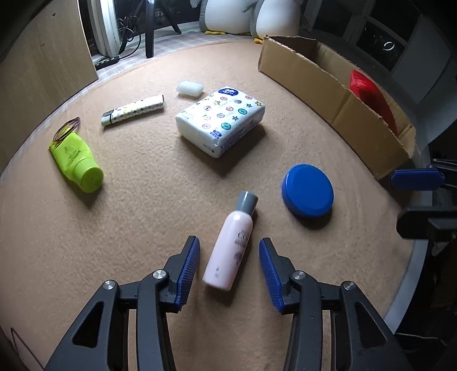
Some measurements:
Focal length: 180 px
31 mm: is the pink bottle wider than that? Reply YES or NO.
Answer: NO
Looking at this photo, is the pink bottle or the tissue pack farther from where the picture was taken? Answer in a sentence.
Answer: The farther one is the tissue pack.
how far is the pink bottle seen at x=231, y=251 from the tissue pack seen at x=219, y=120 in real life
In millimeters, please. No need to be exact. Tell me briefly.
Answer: About 104 mm apart.
